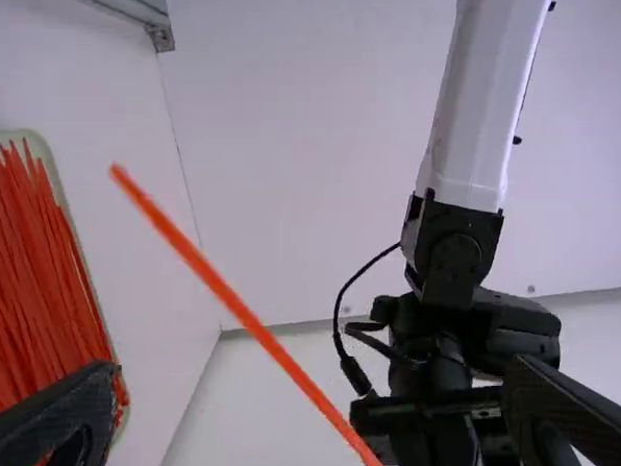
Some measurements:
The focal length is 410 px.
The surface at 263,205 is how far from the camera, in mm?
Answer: 870 millimeters from the camera.
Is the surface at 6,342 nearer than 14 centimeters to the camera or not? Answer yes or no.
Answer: No
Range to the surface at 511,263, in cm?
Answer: 89.3 centimeters.
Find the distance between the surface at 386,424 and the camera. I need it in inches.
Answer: 9.7 inches.
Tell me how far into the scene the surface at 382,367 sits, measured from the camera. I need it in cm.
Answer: That's 80.9 centimeters.
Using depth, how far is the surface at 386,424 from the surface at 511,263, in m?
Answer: About 0.758 meters.
